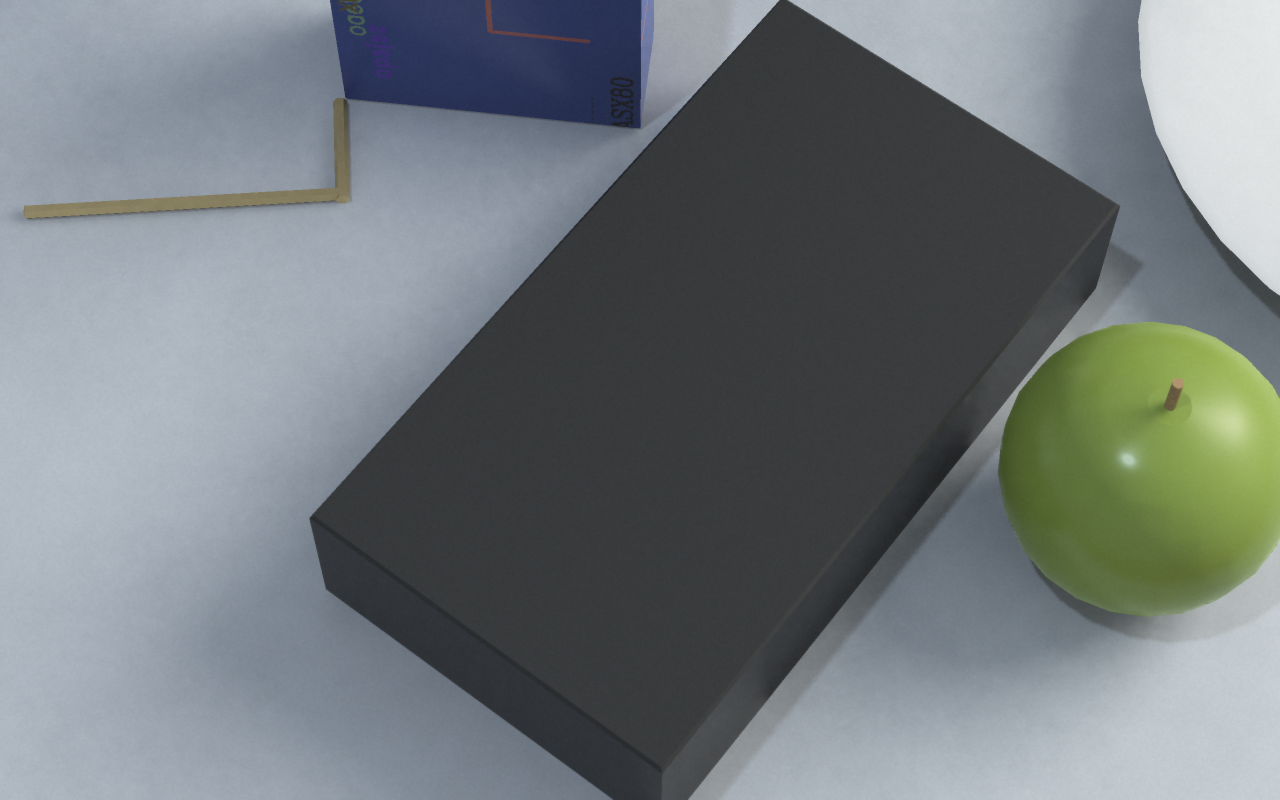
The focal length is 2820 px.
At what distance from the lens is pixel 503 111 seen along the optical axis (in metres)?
0.70

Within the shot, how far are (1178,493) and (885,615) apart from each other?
0.08 meters

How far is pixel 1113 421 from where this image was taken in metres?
0.60

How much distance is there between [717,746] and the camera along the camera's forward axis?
2.007 feet

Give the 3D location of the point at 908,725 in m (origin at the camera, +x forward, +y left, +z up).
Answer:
(0.627, -0.060, -0.072)

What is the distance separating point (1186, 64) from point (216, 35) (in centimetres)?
24.2

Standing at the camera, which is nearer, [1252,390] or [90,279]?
[1252,390]

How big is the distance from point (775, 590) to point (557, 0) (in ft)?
0.50

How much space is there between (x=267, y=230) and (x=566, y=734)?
0.519 feet

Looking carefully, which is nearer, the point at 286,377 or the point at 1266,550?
the point at 1266,550

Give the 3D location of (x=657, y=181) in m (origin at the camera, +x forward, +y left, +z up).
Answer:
(0.646, -0.004, 0.050)

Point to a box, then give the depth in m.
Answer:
[714, 406], 0.619 m

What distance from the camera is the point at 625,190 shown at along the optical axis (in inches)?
25.40

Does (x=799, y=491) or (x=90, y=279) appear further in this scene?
(x=90, y=279)

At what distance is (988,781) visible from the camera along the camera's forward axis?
62.1cm

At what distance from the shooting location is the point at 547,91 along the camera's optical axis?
689mm

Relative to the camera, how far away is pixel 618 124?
0.70 meters

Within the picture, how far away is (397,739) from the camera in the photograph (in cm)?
62.5
